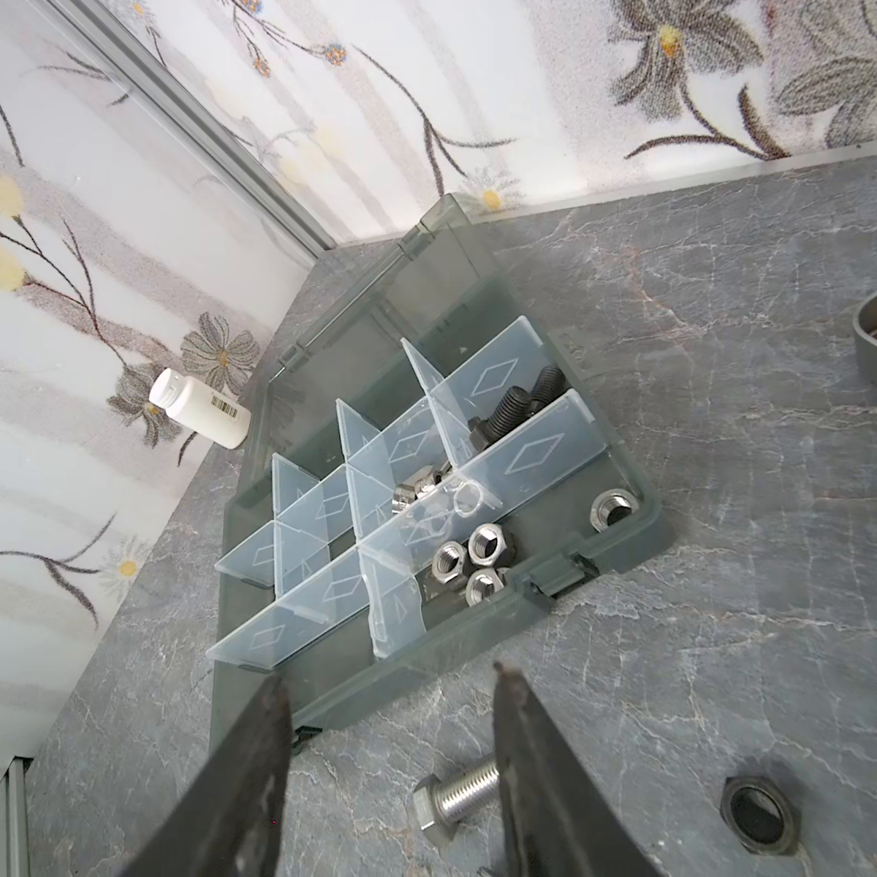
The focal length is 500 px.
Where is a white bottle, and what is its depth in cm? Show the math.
Location: (197, 406)
Endpoints: (153, 383), (247, 431)
Span in the image = sqrt((247 - 153)**2 + (431 - 383)**2) = 106 px
True span ~ 11.2 cm
Depth = focal length * true span / span in the image = 500 * 11.2 / 106 = 52.8 cm
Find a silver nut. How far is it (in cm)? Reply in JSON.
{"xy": [490, 543], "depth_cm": 29.6}
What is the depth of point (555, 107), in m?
0.373
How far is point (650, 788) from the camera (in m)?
0.201
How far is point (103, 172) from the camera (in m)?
0.570
